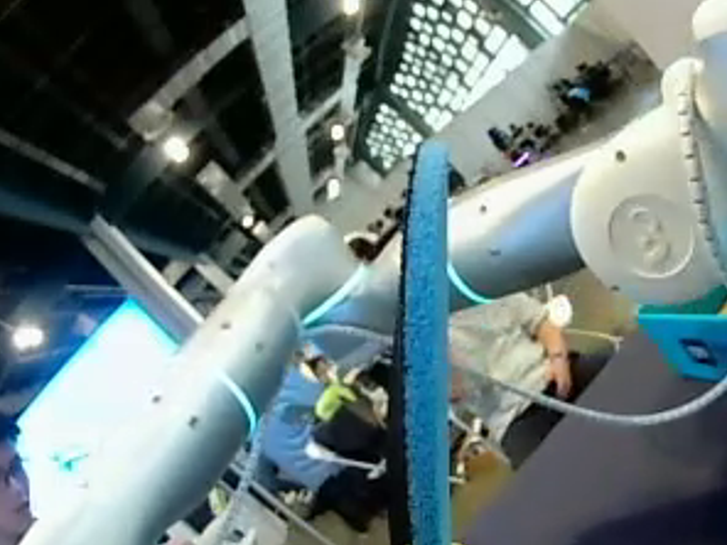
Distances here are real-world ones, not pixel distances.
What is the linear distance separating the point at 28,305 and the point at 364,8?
6437 millimetres

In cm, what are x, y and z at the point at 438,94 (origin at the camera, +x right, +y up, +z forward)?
(107.8, 279.6, 767.6)

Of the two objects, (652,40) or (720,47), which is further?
(652,40)

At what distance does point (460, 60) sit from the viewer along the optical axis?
729.4 centimetres

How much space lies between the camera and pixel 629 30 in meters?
4.999

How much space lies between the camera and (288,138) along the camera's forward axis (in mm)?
7843

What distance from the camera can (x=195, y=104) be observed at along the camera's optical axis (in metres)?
6.515

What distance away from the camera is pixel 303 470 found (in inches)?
125.51

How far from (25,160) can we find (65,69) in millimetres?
1202

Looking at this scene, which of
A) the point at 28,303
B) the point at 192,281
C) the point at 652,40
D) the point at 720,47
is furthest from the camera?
the point at 192,281

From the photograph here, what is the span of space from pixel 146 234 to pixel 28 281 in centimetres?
193.6

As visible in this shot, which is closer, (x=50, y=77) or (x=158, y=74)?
(x=50, y=77)

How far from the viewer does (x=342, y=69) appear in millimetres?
7756

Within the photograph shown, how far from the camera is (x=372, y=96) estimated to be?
7964mm

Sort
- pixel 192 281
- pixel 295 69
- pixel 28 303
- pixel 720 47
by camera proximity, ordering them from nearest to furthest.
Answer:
pixel 720 47 → pixel 28 303 → pixel 295 69 → pixel 192 281

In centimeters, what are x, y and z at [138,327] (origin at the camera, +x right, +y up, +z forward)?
(-84.9, -17.7, 181.2)

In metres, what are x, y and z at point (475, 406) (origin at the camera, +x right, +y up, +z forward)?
(0.369, -0.443, 1.648)

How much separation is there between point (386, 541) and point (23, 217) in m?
5.309

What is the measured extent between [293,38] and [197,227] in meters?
3.184

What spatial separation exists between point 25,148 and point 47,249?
1665 millimetres

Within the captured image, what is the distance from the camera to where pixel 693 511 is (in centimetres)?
49.0

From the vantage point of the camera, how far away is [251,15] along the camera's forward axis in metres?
5.638

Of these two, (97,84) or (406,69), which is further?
(406,69)
